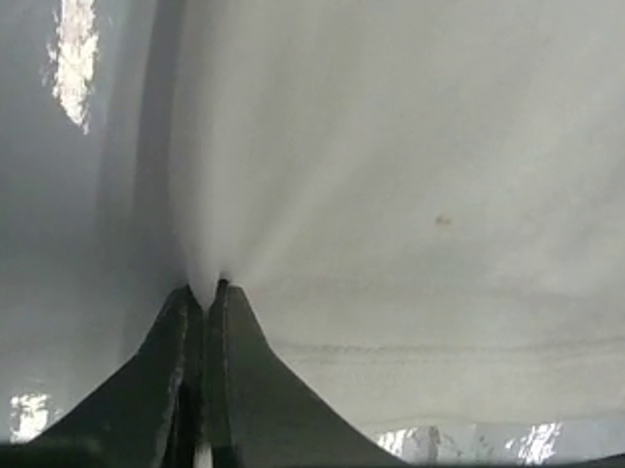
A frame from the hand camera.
From where this photo was taken, how far away is pixel 376,117? [inches]
Answer:
6.0 inches.
From where this photo was taken, how far away is pixel 125,248? [inches]
Answer:
5.5 inches.
From where this photo was taken, how far away is pixel 234,440? [inches]
Answer:
3.2 inches.
From where this photo was taken, how far away is pixel 288,414? [inches]
Answer:
3.5 inches.
From where this photo was taken, how far away is pixel 195,284? [inches]
Answer:
5.8 inches.
From where this photo was taken, how far away is pixel 370,274? [inches]
Answer:
6.7 inches.
What distance is there between pixel 376,117 and pixel 370,274? [inches]
Answer:
1.4 inches.
